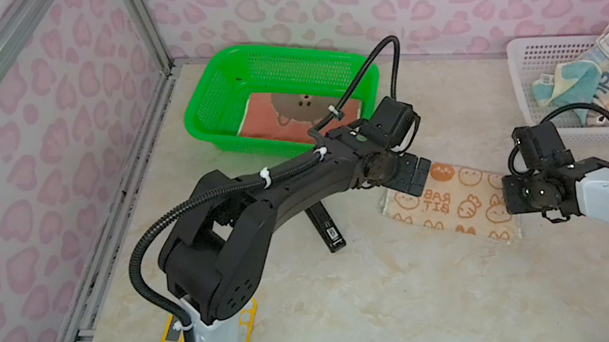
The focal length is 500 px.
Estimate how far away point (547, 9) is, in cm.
116.1
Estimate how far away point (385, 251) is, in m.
0.921
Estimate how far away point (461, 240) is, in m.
0.930
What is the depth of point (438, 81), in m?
1.194
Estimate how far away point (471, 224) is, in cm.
93.1
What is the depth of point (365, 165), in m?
0.673
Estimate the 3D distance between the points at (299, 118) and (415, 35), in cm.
35.4
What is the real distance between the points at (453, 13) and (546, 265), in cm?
58.3
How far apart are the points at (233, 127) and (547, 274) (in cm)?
69.7
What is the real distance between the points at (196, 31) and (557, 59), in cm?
85.6
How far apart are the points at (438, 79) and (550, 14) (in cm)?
30.1
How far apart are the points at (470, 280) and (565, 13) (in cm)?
65.5
